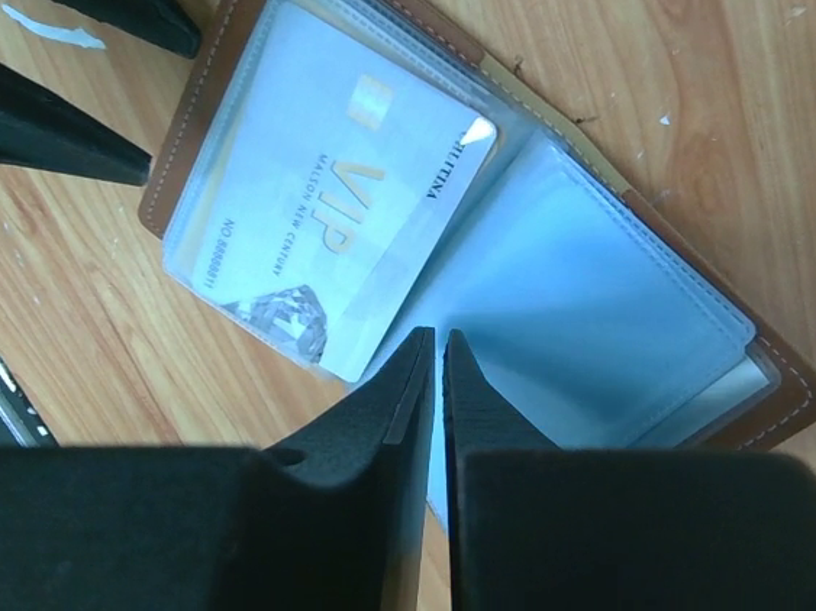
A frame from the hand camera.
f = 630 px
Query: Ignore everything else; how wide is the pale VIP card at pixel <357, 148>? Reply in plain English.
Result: Side to side, the width of the pale VIP card at pixel <357, 148> is about 6 centimetres.
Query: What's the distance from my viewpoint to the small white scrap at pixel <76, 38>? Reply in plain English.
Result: From the look of it, the small white scrap at pixel <76, 38> is 17 centimetres from the camera.
